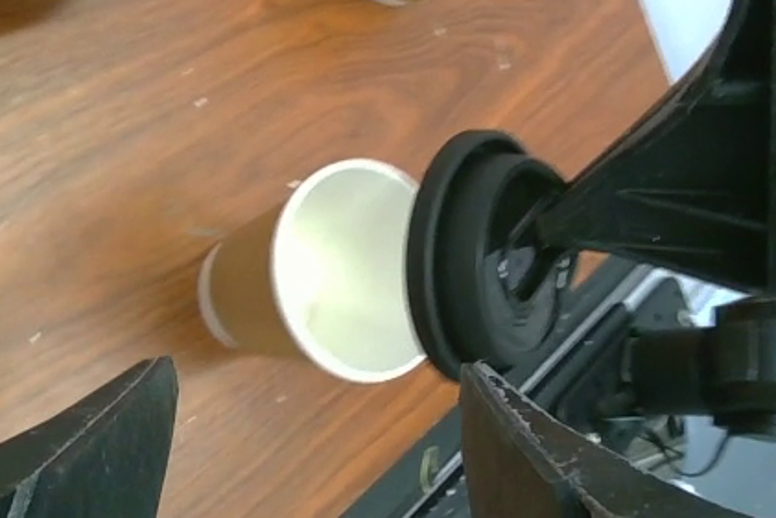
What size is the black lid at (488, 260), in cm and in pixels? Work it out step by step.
Physical span: about 7.8 cm
Opposite edges: (472, 131), (503, 369)
Span in the image = sqrt((503 - 472)^2 + (369 - 131)^2) = 240 px
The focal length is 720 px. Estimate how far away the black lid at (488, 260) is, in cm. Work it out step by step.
Depth = focal length * physical span / span in the image = 720 * 7.8 / 240 = 23.4 cm
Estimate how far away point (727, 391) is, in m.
0.448
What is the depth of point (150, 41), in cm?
34.0
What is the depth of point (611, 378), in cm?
52.1
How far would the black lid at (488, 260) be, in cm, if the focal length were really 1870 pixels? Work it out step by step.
Depth = focal length * physical span / span in the image = 1870 * 7.8 / 240 = 60.8 cm
